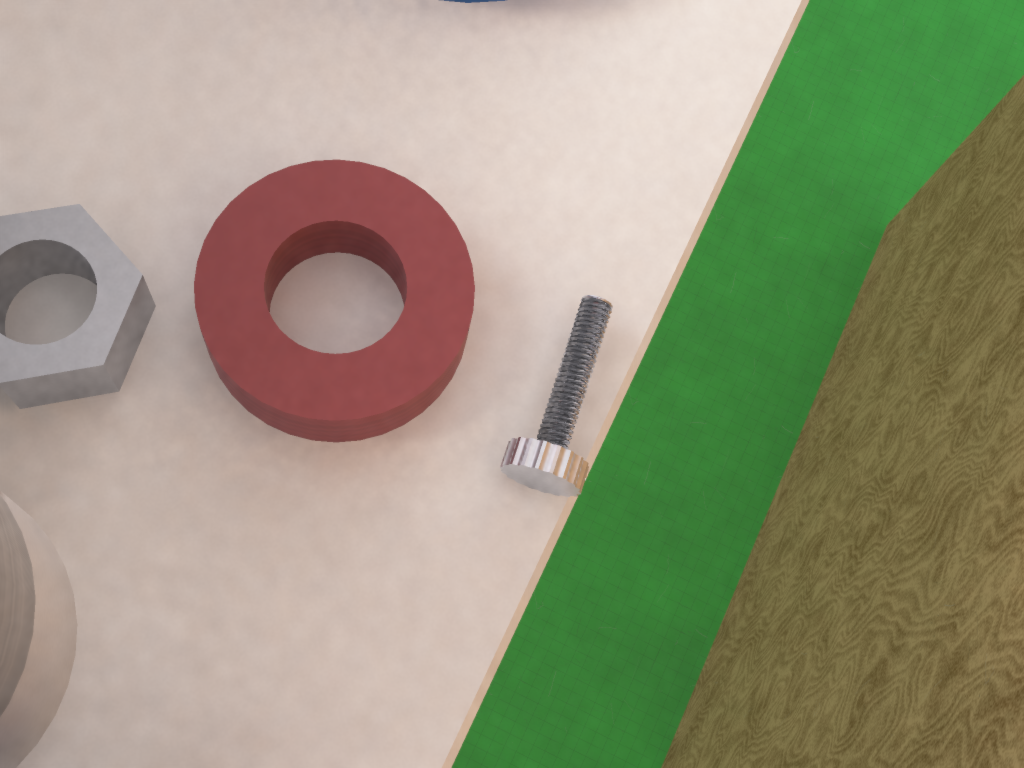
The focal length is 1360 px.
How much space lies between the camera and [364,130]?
338 mm

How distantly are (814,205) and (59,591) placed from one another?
34.20 inches

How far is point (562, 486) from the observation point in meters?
0.305

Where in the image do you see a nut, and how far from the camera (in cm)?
(109, 323), 29.6 cm

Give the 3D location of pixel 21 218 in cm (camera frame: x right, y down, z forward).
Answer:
(-10.9, -3.7, 30.1)

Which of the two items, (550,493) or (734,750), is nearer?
(550,493)

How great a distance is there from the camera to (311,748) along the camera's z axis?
11.56 inches

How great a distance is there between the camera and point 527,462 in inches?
11.77

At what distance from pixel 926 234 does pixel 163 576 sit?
0.713 metres

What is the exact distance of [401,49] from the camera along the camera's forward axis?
346 millimetres

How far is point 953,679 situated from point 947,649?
21 mm

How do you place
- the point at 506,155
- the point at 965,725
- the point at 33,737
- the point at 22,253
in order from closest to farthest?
the point at 33,737, the point at 22,253, the point at 506,155, the point at 965,725

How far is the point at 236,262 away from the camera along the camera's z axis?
304 mm

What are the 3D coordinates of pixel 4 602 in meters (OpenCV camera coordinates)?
(-0.088, 0.038, 0.236)

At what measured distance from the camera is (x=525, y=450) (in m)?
0.300

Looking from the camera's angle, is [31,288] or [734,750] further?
[734,750]

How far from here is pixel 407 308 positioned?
0.305 metres

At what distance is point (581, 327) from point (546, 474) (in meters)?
0.037
